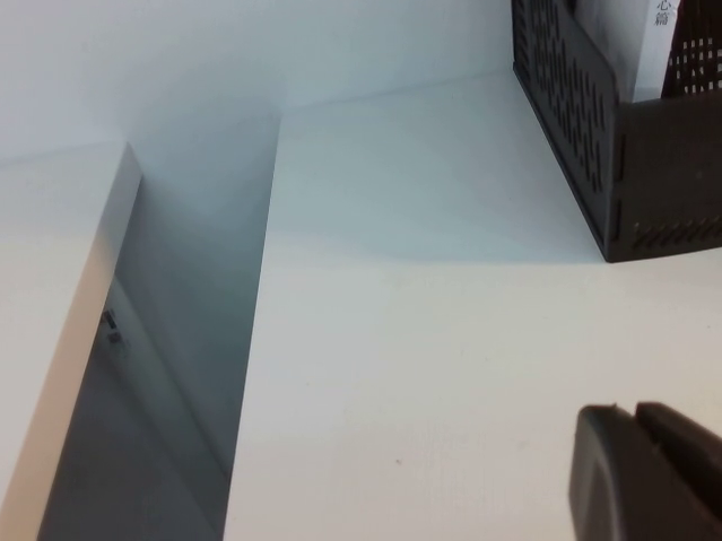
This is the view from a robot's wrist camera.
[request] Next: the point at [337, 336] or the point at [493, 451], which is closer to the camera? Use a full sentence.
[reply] Of the point at [337, 336] and the point at [493, 451], the lower depth value goes to the point at [493, 451].
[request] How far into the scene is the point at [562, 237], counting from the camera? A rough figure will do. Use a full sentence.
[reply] The depth of the point at [562, 237] is 0.42 meters.
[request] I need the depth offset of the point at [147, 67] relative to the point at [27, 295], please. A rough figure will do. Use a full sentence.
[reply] The offset in depth of the point at [147, 67] relative to the point at [27, 295] is 0.12 meters.
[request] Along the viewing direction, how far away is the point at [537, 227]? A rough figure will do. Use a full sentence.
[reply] Relative to the camera, the point at [537, 227] sits at a depth of 0.43 meters.
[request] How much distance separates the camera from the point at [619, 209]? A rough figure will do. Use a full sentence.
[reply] The picture puts the point at [619, 209] at a depth of 0.37 meters.
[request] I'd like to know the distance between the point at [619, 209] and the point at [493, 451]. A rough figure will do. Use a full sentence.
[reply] The segment joining the point at [619, 209] and the point at [493, 451] has a length of 0.15 meters.
